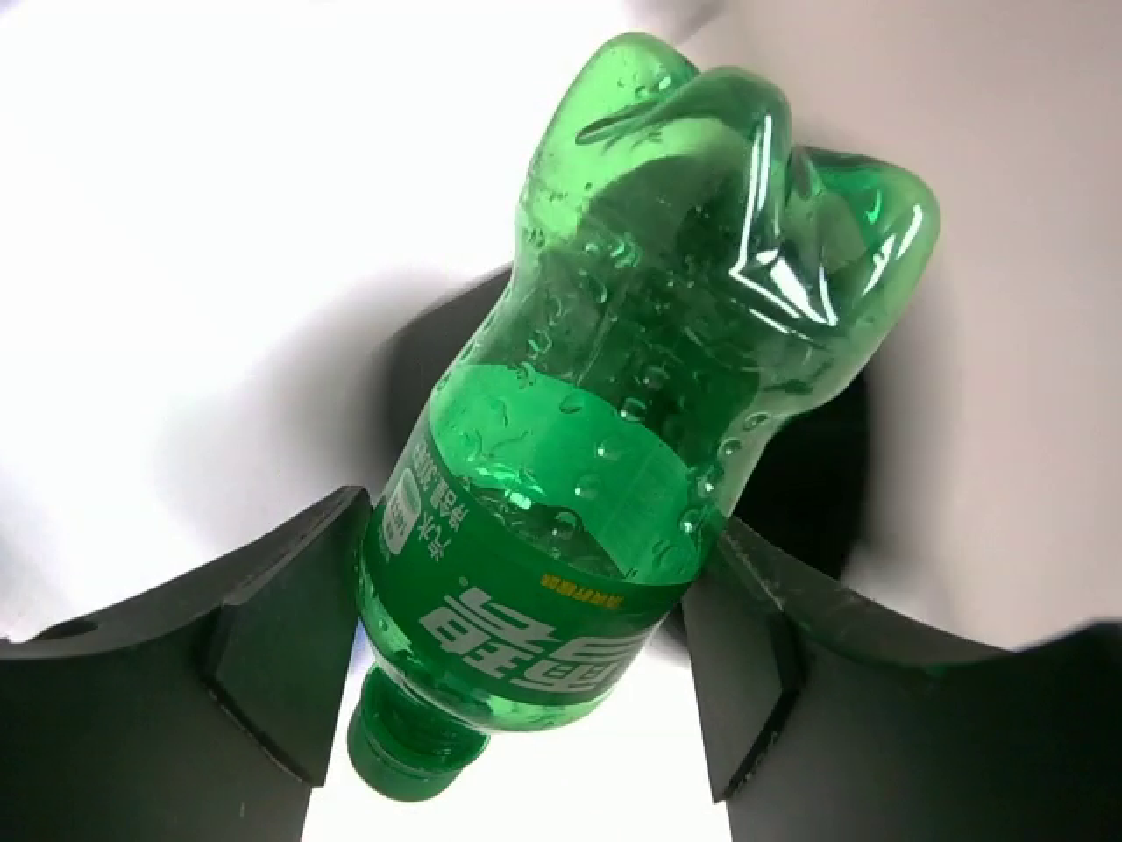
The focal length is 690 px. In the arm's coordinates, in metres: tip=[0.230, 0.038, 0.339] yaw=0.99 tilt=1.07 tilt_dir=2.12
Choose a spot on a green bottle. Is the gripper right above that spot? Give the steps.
Green bottle: pixel (647, 351)
Where the gripper would land: (203, 469)
Gap right in the image ≈ -0.011 m (measured parallel to the ground, though from here the point appears right of the landing spot)
Gap up in the image ≈ 0.026 m
Image right, in the arm's axes = (cos(yaw), sin(yaw)) = (cos(0.99), sin(0.99)) = (0.549, 0.836)
Image up, in the arm's axes = (-sin(yaw), cos(yaw)) = (-0.836, 0.549)
Move = gap right × image right + gap up × image up = -0.011 × (0.549, 0.836) + 0.026 × (-0.836, 0.549) = (-0.028, 0.005) m
Goal = tip + move = (0.230, 0.038) + (-0.028, 0.005) = (0.202, 0.043) m
Length of the move = √((-0.028)² + 0.005²) = 0.028 m
Lined up (within 0.02 m)? 0.028 ≥ 0.02, so no
